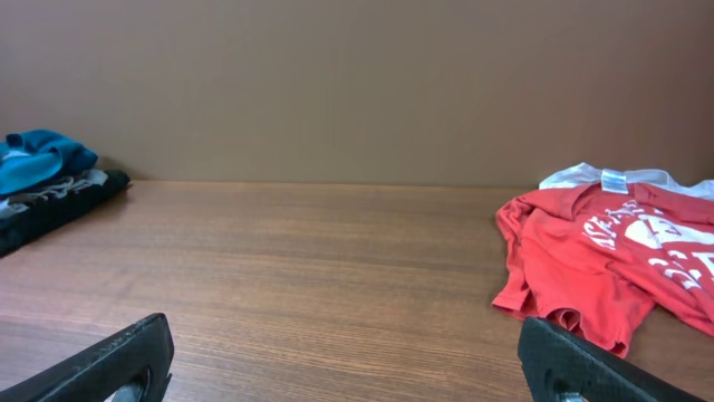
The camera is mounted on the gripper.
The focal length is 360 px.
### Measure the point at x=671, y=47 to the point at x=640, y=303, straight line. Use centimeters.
35.1 cm.

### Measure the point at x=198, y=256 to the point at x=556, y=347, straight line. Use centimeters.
46.9 cm.

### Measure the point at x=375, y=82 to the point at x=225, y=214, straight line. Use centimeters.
31.4 cm.

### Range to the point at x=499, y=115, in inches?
21.5 in.

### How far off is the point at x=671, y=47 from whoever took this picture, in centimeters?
46.4 cm.

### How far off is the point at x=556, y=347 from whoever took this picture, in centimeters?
8.0 cm.

